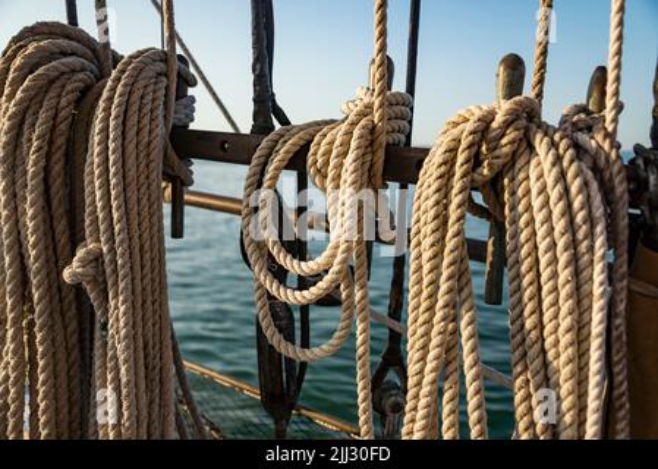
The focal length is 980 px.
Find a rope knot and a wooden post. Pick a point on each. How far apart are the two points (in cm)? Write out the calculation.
Rope knot: pixel (392, 112), depth ~ 172.0 cm
Wooden post: pixel (497, 227), depth ~ 167.4 cm
Difference across the image ~ 27.0 cm
Depth difference = 172.0 - 167.4 = 4.6 cm
Distance = sqrt(difference across the image**2 + depth difference**2) = sqrt(27.0**2 + 4.6**2) = 27.4 cm
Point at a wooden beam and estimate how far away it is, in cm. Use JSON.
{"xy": [248, 147], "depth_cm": 188.4}
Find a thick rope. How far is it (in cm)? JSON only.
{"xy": [535, 268], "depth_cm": 157.1}
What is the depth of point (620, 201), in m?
1.547
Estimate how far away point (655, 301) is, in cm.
157.1
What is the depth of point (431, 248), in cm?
160.2
